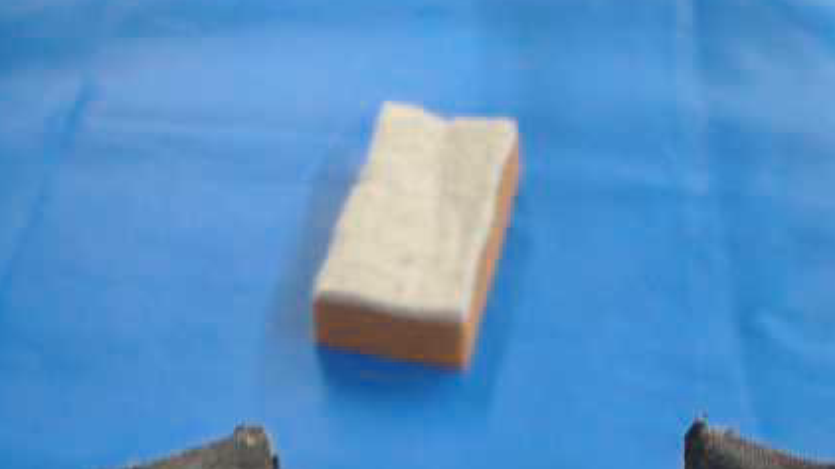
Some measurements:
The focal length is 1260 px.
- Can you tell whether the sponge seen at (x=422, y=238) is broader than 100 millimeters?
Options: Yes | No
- No
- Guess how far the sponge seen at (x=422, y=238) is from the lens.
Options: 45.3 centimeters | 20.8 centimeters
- 45.3 centimeters
